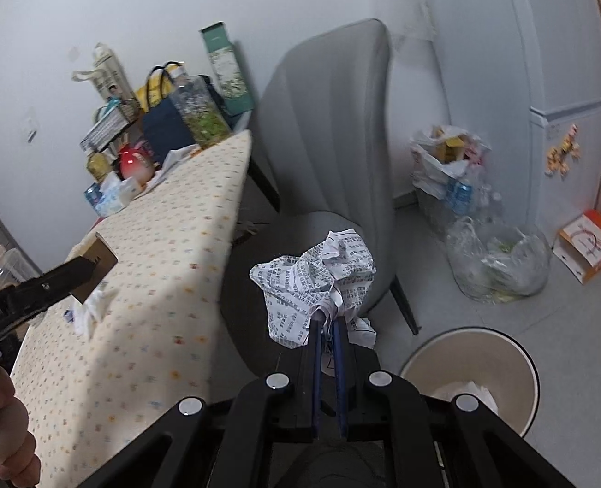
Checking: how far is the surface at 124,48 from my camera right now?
The surface at 124,48 sits about 744 millimeters away.
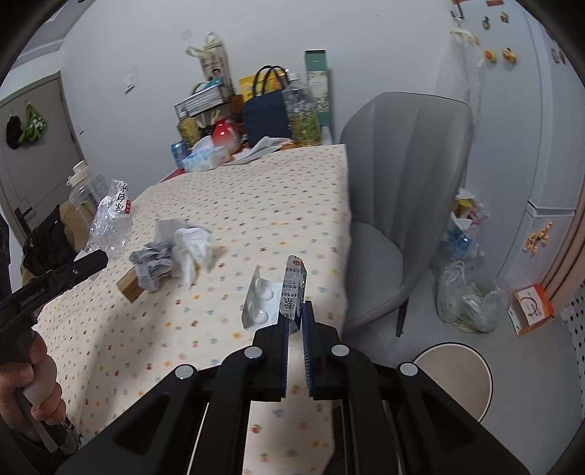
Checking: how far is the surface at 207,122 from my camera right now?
The surface at 207,122 sits about 828 millimeters away.
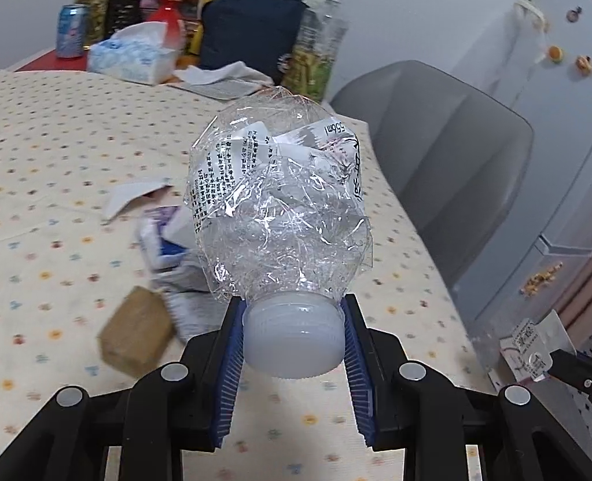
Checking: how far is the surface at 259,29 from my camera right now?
The surface at 259,29 sits about 598 millimeters away.
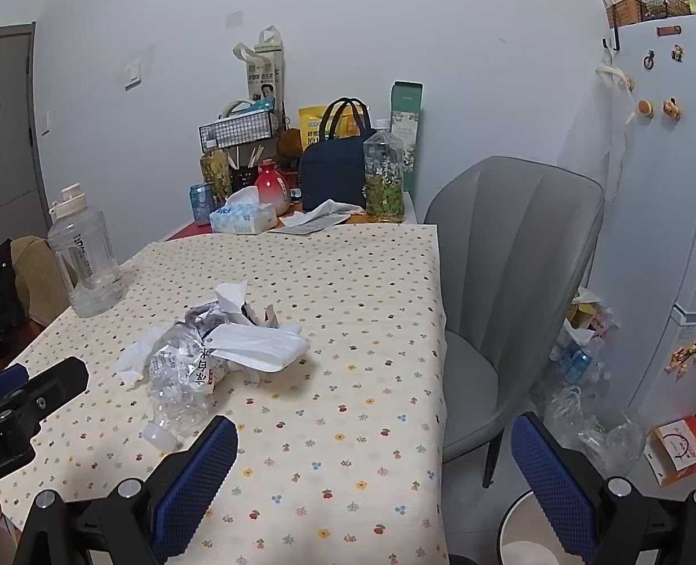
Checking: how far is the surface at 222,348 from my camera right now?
The surface at 222,348 sits about 286 millimeters away.
